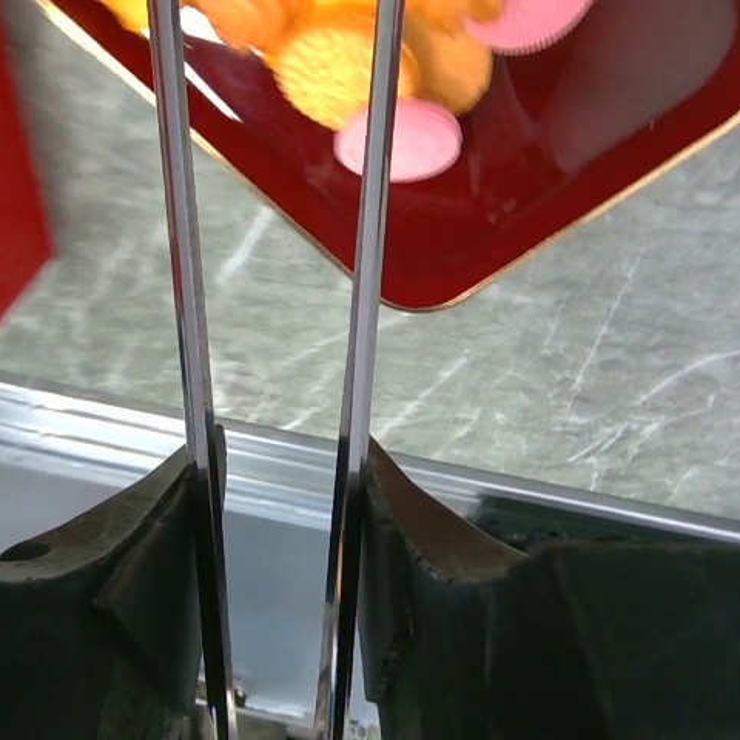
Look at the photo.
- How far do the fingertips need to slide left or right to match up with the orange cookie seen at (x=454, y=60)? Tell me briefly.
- Around 54 millimeters right.
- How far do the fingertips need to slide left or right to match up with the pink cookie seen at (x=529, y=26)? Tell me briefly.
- Around 73 millimeters right.
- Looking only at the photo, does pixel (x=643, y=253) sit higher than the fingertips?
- Yes.
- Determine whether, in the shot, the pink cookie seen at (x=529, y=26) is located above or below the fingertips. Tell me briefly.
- In the shot, the pink cookie seen at (x=529, y=26) is above the fingertips.
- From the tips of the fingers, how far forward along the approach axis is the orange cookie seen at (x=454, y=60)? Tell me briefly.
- About 128 millimeters.
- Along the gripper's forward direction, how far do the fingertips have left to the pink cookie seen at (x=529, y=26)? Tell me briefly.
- Something like 117 millimeters.
